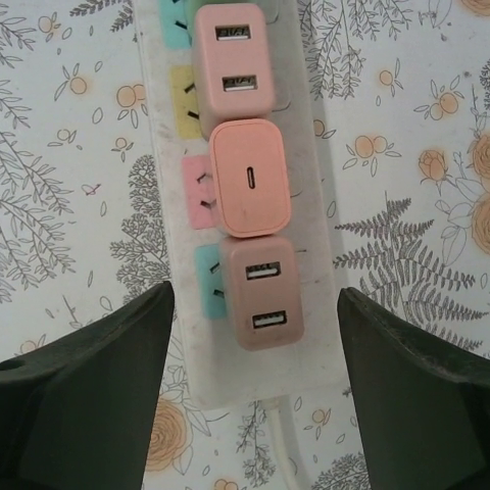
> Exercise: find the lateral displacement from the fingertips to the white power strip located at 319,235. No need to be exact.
Close to 0.03 m right.
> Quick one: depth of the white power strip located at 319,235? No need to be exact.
Roughly 0.20 m from the viewpoint.
